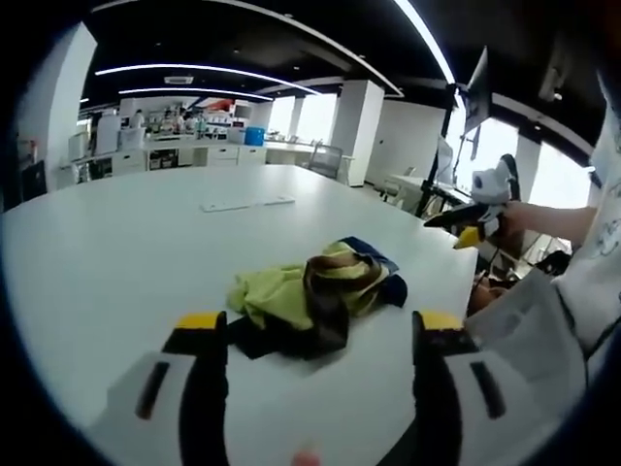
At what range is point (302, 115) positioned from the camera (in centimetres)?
555.1

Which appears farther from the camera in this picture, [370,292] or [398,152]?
[398,152]

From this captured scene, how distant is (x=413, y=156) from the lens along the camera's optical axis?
14.504 feet

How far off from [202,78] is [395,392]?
6.900 m

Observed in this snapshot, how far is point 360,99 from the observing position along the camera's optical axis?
12.513 feet

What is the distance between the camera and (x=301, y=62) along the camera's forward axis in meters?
3.500

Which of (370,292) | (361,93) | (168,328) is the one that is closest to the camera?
(168,328)

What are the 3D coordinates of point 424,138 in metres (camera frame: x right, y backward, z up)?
(2.580, -4.140, 2.183)

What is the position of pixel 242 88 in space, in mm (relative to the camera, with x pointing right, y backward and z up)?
(-2516, -5248, 4595)

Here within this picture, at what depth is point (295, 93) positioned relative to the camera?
18.130 ft

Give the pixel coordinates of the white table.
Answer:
(116,252)

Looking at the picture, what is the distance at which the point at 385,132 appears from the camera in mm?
4723

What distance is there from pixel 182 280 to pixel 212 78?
6647 mm

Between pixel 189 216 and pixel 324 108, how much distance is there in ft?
18.839

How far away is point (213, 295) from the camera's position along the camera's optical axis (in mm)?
248

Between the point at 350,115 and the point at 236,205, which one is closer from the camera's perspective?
the point at 236,205

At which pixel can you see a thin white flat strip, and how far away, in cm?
[247,205], 55.6 cm

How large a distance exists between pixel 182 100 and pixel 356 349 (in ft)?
22.961

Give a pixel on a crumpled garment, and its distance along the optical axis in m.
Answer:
(310, 294), 0.209 m

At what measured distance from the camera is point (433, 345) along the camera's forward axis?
0.230ft
